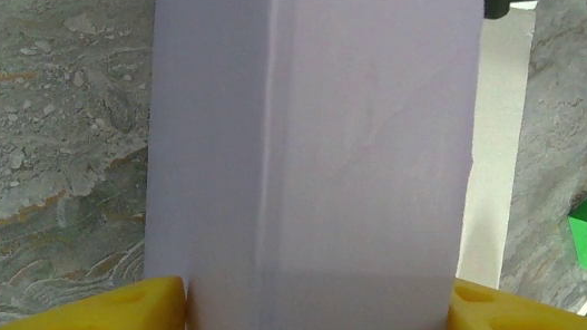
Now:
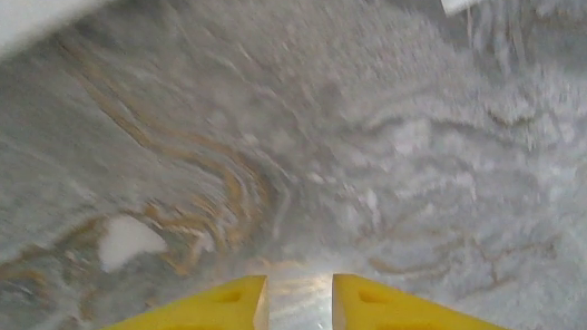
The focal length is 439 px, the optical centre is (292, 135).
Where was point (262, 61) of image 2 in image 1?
out of view
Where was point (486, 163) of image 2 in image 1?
out of view
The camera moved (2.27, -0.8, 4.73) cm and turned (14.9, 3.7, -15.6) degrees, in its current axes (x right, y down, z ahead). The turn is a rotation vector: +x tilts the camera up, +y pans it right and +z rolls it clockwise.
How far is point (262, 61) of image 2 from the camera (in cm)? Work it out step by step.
In image 1: out of view, so can't triangulate
Depth by eye ≈ 17.4 cm
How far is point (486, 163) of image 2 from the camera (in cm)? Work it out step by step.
In image 1: out of view, so can't triangulate
Depth by eye ≈ 23.4 cm
